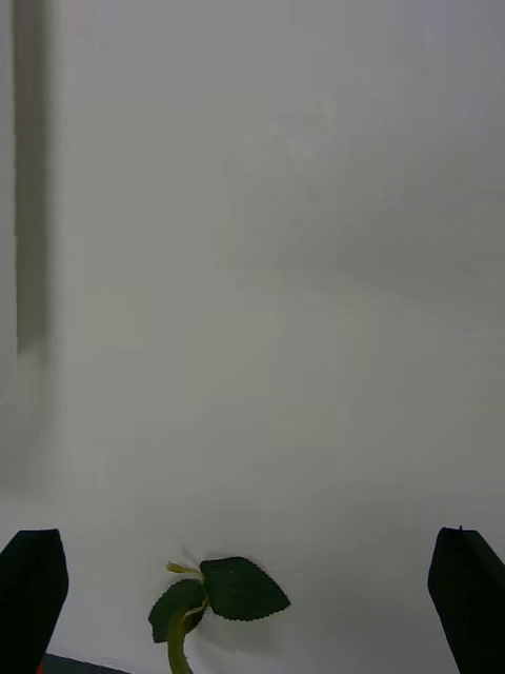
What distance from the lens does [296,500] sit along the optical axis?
0.786ft

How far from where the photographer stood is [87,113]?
0.826ft

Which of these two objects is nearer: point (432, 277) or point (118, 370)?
point (432, 277)

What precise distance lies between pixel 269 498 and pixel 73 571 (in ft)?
0.50

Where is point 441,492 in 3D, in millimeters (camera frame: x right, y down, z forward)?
(103, 84, 220)

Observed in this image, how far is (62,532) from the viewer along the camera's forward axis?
27.9 cm

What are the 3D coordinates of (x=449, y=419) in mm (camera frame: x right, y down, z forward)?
(105, 44, 217)

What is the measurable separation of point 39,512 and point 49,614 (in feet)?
0.72

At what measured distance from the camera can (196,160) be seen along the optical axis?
238mm

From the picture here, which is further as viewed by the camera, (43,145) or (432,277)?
(43,145)

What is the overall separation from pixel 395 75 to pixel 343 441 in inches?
7.72

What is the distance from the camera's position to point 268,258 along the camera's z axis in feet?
0.76

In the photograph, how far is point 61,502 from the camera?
10.94 inches

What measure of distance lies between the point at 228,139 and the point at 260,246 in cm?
6.4

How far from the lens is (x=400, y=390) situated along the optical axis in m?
0.22

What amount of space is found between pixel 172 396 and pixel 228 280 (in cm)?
7.9

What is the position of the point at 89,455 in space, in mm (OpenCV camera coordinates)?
(-105, 78, 270)

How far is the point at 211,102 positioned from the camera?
0.766ft

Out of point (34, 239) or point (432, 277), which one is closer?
point (432, 277)

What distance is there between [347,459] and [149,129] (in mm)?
224

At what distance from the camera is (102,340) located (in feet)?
0.86
